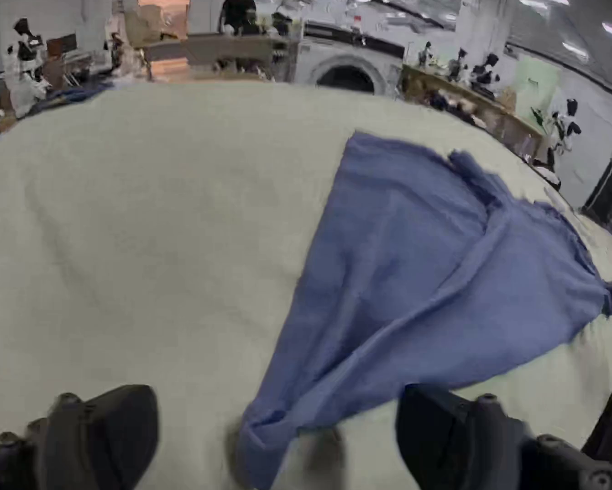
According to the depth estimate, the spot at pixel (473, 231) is 29.3 cm from the camera.
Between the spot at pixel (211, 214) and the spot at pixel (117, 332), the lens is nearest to the spot at pixel (117, 332).
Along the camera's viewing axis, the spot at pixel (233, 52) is 116.2 cm out.
